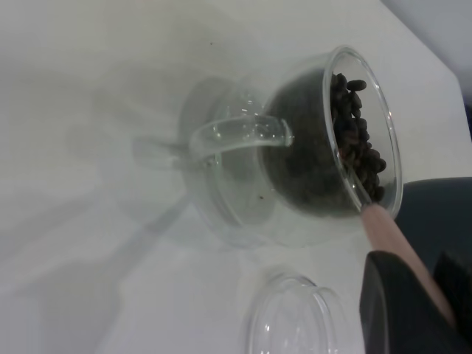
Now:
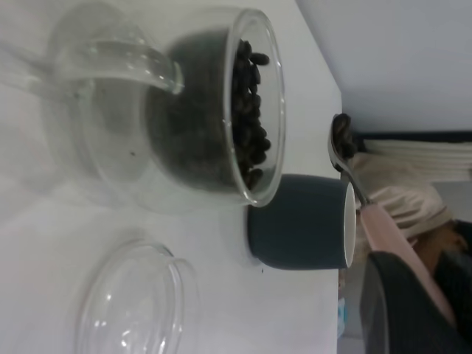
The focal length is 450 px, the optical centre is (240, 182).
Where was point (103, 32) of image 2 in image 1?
[216, 102]
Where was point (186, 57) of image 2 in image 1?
[288, 106]
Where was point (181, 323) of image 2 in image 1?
[335, 347]
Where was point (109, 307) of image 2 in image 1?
[269, 338]
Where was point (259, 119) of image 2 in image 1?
[368, 141]
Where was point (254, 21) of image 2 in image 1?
[343, 55]
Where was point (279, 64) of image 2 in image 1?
[377, 86]
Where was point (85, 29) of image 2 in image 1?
[202, 104]
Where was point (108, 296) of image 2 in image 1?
[267, 328]
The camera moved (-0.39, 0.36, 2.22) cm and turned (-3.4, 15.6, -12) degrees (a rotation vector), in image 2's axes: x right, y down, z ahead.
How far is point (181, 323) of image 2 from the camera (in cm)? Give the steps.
Same point in image 1: (335, 347)
Lens distortion: small
Corrected for the turn = (335, 347) rotated by (3.4, -15.6, 12) degrees = (179, 319)
Shift in y = 319 - 323 = -4 px, too small to triangulate
Depth ≈ 30.3 cm
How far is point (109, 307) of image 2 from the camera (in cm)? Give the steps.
Same point in image 1: (269, 338)
Lens distortion: small
Corrected for the turn = (269, 338) rotated by (3.4, -15.6, 12) degrees = (115, 302)
Shift in x = 115 - 109 = 6 px, too small to triangulate
Depth ≈ 23.2 cm
